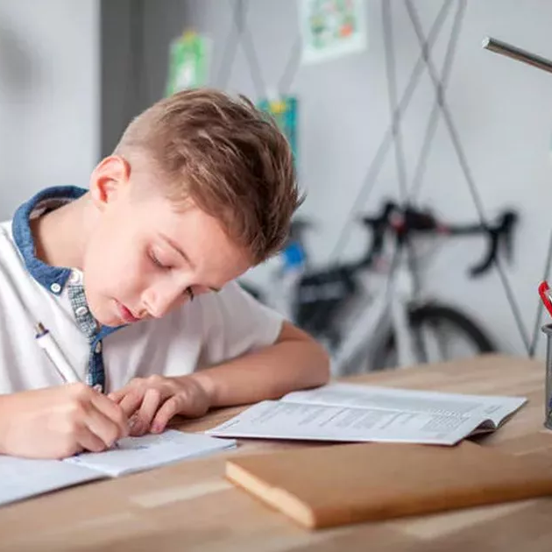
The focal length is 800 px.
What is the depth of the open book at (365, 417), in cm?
90.0
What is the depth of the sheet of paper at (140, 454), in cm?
75.8
